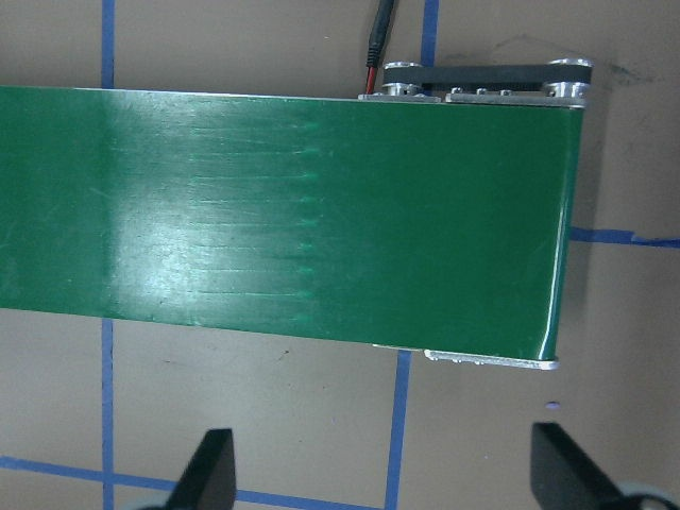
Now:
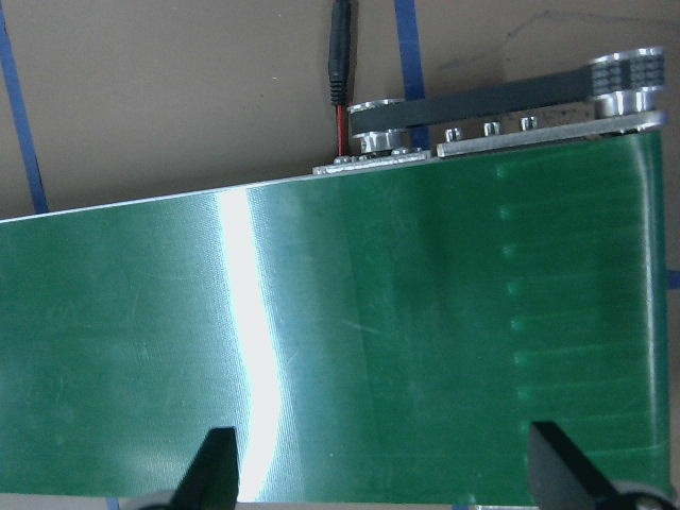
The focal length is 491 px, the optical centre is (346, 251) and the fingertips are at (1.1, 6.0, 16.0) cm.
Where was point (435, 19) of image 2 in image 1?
[450, 23]
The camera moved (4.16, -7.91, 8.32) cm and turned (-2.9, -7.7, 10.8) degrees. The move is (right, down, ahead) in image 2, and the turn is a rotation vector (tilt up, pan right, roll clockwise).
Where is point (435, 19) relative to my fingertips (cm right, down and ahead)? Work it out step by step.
In image 1: (450, 23)
Lens distortion: small
Without the rotation = (450, 23) rotated by (2.9, 7.7, -10.8) degrees = (474, -39)
Disparity in y = -39 - 19 = -58 px
Pixels from centre = -39 - 251 = -290 px
Depth = (focal length * move down - pixels from centre * move ahead) / disparity = (491 * (-7.91) - (-290) * 8.32) / (-58) = (-3883.81 - (-2412.8)) / (-58) = -1471.01 / (-58) = 25.4 cm
Right of the camera = (x - centre x) * depth / focal length = (435 - 346) * 25.4 / 491 = 4.6 cm
Down from the camera = (y - centre y) * depth / focal length = (19 - 251) * 25.4 / 491 = -12.0 cm
From the fingertips = (right, down, depth) - fingertips = (4.6, -12.0, 25.4) - (1.1, 6.0, 16.0) = (3.5, -18.0, 9.4) cm
Between the fingers? no
